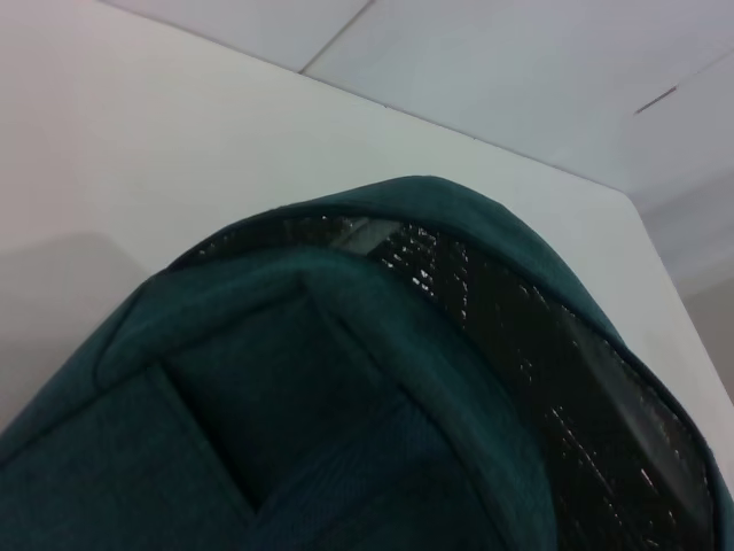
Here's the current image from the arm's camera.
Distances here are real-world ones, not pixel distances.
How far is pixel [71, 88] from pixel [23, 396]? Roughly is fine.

approx. 17 cm

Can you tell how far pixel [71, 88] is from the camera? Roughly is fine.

approx. 36 cm

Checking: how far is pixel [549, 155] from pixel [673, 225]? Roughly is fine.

approx. 48 cm

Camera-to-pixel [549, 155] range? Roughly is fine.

approx. 77 cm

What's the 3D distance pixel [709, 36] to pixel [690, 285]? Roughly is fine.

approx. 110 cm

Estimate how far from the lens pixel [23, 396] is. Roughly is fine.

approx. 27 cm

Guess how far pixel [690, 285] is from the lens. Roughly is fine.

approx. 161 cm

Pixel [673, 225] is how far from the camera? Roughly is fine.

approx. 114 cm

